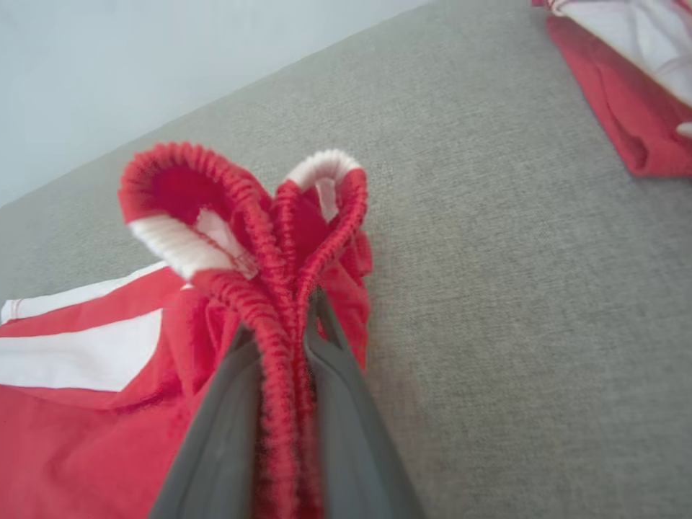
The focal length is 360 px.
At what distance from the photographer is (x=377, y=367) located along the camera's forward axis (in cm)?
13.9

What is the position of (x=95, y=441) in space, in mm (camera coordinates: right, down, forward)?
(-120, 88, 147)

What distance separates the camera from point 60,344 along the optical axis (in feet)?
0.600

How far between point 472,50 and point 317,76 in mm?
114

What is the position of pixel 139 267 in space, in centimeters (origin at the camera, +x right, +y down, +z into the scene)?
(-13.5, 0.5, 21.6)

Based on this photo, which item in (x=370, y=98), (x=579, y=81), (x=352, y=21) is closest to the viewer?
(x=579, y=81)

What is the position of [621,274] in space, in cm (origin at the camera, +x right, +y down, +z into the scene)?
(9.5, 0.6, 13.1)

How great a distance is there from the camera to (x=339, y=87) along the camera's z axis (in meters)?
0.257

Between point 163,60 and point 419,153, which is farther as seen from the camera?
point 163,60

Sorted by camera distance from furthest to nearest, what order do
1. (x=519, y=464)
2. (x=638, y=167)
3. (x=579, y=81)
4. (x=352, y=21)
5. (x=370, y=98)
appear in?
1. (x=352, y=21)
2. (x=370, y=98)
3. (x=579, y=81)
4. (x=638, y=167)
5. (x=519, y=464)

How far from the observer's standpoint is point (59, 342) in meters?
0.184

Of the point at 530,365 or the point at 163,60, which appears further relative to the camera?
the point at 163,60

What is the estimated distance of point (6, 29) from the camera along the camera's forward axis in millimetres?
390

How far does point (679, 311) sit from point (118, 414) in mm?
229

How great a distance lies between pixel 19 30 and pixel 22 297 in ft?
1.239

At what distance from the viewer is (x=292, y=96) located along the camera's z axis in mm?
276

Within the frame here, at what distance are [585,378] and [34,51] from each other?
0.646 metres

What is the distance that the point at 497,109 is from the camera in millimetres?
191

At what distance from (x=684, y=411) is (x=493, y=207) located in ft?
0.305

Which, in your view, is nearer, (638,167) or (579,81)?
(638,167)

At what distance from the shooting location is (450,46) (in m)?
0.238

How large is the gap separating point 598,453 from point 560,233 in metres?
0.077

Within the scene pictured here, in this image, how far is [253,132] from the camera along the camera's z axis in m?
0.266
